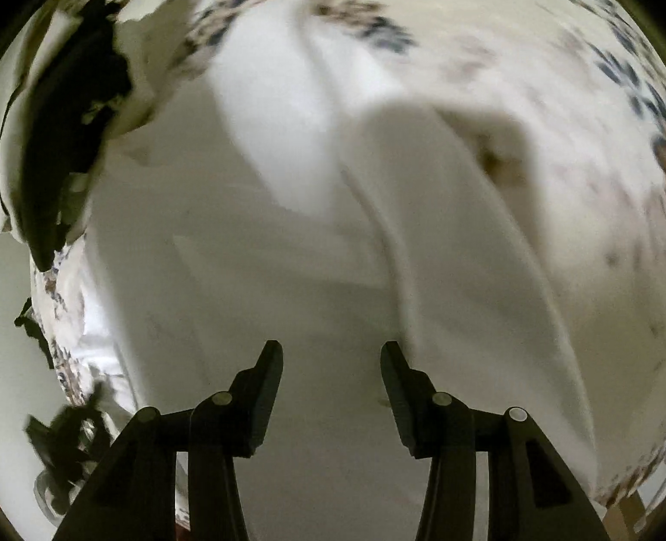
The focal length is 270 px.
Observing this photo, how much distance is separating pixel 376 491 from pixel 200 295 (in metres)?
0.152

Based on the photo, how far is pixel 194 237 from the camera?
135mm

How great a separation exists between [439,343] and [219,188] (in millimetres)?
134

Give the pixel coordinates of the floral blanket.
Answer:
[570, 94]

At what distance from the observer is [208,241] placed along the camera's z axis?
13.2cm

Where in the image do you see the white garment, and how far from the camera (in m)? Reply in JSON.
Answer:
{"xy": [269, 267], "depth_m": 0.125}

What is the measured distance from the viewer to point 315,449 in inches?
4.77

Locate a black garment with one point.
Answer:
[66, 138]

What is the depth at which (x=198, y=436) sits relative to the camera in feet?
0.169

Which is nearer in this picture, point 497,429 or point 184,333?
point 497,429

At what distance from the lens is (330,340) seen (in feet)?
0.397

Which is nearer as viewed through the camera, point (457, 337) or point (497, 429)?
point (497, 429)

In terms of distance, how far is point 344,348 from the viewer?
12.0cm

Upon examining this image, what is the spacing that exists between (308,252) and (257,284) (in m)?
0.030

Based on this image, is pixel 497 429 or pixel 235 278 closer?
pixel 497 429

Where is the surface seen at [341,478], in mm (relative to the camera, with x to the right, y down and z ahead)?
(5, 118, 118)

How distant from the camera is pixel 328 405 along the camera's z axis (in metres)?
0.121

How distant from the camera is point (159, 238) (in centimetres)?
13.9

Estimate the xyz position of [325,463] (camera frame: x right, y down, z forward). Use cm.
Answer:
(-0.4, 10.7, 12.0)

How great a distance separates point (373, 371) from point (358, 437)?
0.132 ft
